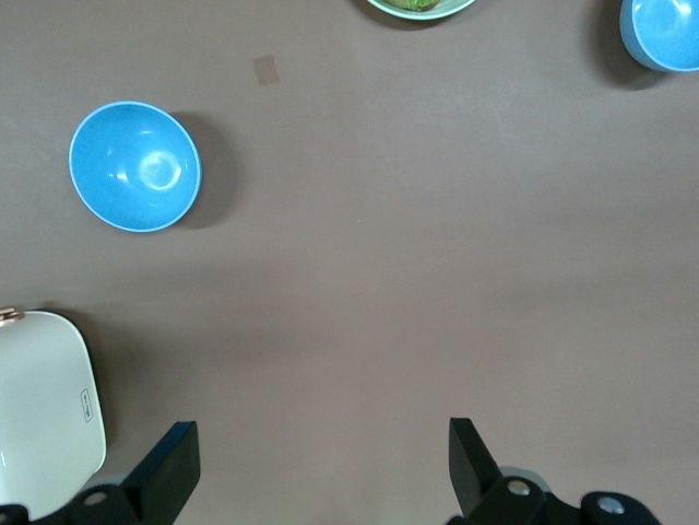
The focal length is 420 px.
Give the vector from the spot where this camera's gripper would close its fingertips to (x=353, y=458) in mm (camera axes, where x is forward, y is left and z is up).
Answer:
(425, -11, -205)

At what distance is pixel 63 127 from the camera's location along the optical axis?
482mm

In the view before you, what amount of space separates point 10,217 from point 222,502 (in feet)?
1.52

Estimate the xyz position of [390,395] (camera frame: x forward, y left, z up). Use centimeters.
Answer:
(57.0, -5.1, -17.3)

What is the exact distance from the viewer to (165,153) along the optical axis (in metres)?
0.48

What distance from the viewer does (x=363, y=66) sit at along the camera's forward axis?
18.98 inches

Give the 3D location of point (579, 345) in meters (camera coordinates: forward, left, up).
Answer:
(0.567, -0.306, -0.105)

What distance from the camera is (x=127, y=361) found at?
0.54 meters

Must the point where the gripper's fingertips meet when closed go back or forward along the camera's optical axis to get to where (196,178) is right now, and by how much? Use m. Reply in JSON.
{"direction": "forward", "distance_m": 0.289}

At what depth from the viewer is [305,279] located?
53.1 centimetres

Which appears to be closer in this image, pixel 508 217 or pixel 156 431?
pixel 508 217

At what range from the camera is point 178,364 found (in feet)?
1.80

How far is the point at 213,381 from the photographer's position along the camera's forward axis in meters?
0.56

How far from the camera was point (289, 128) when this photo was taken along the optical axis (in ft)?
1.62

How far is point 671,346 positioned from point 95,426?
2.503 ft

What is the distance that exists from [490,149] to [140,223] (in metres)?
0.41

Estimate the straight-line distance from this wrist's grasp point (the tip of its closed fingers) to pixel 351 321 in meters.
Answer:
0.38

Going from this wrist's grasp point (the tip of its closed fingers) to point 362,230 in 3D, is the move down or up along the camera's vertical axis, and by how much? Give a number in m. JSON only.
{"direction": "up", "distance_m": 0.108}

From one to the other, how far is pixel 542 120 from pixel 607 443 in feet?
1.51

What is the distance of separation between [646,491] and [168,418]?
69.6cm

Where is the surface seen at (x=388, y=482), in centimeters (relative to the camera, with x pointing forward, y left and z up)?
(60.0, -5.0, -30.7)

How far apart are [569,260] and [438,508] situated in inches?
15.63

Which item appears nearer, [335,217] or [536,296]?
[335,217]

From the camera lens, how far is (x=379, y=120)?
1.625 ft

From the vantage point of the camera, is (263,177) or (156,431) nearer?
(263,177)
